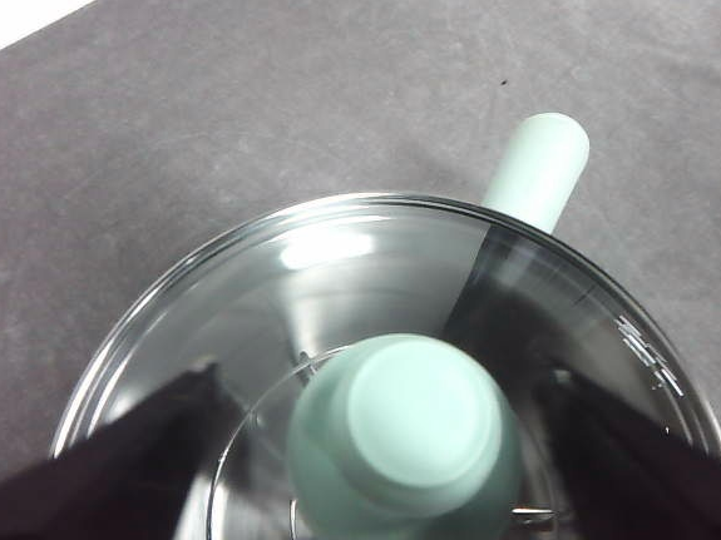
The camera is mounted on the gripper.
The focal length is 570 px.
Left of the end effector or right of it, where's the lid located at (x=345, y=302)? Left
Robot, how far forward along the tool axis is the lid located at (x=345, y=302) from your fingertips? Around 5.2 cm
